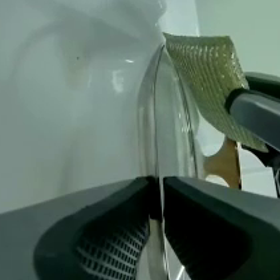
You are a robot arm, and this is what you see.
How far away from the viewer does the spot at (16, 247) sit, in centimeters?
It's about 5.3 cm away.

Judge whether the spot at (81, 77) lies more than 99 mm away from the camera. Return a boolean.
True

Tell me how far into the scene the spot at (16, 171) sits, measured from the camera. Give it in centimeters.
That's 18.4 cm.

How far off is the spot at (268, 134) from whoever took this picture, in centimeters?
Maybe 13.4 cm.

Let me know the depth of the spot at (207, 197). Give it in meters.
Roughly 0.085 m.

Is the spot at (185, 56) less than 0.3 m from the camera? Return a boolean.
True

